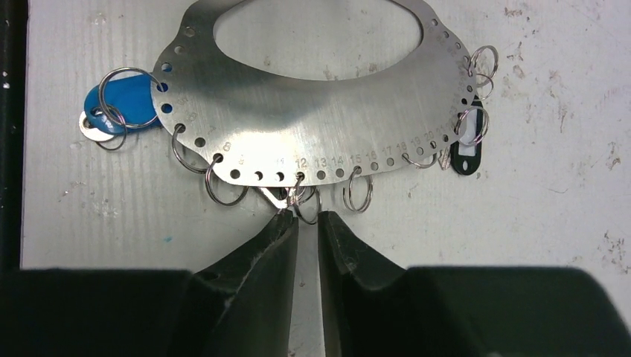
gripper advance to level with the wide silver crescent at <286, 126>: 3.4 cm.
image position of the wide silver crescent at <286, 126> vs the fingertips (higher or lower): Higher.
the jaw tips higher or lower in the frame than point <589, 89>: Lower.
